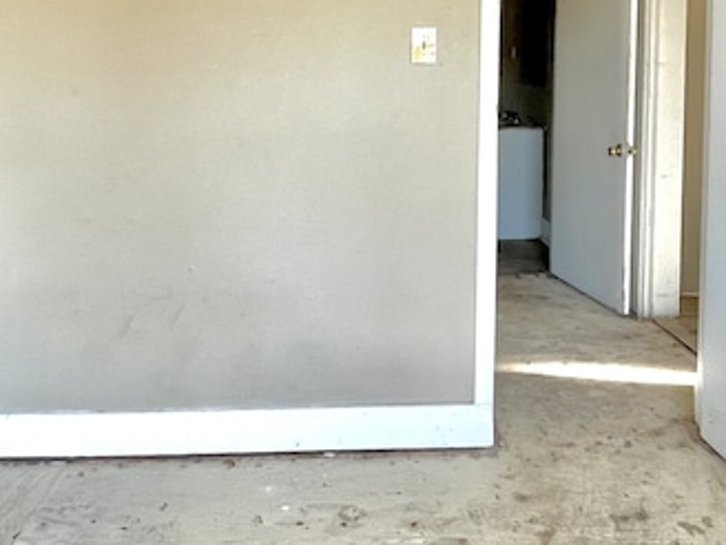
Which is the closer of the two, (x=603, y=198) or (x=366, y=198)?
(x=366, y=198)

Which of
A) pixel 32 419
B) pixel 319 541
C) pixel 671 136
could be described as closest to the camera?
pixel 319 541

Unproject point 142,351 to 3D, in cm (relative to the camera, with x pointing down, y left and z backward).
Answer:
(24, 69, -283)

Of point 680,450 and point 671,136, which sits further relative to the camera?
point 671,136

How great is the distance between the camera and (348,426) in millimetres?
2885

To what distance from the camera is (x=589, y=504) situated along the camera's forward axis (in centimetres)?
257

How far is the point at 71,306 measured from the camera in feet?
9.16

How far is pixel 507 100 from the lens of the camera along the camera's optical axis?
22.2 feet

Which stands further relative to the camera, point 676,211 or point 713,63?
point 676,211

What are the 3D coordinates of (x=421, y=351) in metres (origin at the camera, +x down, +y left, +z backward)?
(0.24, -0.19, -2.87)

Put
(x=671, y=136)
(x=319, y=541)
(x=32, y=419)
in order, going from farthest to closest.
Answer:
(x=671, y=136)
(x=32, y=419)
(x=319, y=541)

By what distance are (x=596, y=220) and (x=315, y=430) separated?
245 centimetres

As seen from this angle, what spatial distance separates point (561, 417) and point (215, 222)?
4.56 ft

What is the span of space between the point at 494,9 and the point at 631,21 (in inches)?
72.6

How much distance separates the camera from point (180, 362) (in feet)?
9.30

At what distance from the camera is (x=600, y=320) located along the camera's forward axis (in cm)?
442

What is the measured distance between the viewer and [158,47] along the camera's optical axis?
2.65 meters

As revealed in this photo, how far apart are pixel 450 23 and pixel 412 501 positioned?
4.62 ft

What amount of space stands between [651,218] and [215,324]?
8.16 feet

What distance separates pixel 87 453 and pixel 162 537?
0.60 meters

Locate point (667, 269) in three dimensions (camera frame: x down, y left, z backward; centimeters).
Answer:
(-2, -151, -445)

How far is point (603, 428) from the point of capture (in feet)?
10.1

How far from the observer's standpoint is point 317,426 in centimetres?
288
